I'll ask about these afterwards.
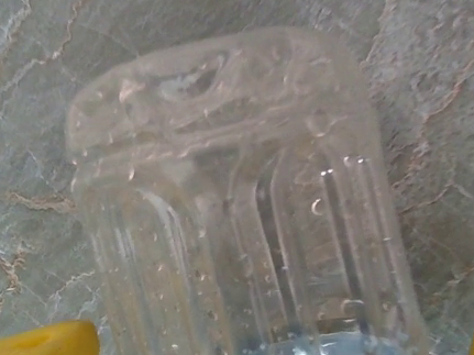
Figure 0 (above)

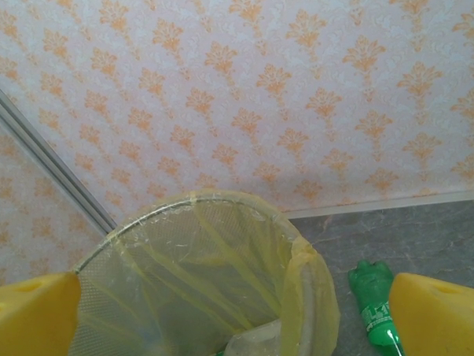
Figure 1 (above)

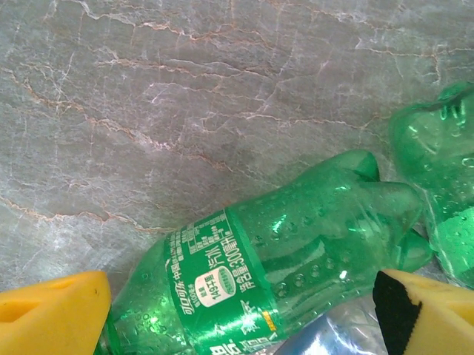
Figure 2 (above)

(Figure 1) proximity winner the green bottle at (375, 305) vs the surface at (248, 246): The surface at (248, 246).
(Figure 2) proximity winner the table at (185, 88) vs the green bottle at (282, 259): The green bottle.
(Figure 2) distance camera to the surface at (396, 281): 0.080m.
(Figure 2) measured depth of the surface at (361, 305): 0.166m.
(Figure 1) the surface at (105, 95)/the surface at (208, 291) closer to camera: The surface at (208, 291).
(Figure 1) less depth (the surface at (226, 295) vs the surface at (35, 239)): The surface at (226, 295).
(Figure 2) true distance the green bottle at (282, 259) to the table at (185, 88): 0.104m.
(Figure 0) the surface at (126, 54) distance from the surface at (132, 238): 0.055m.
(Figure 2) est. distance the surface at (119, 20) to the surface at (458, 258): 0.206m.
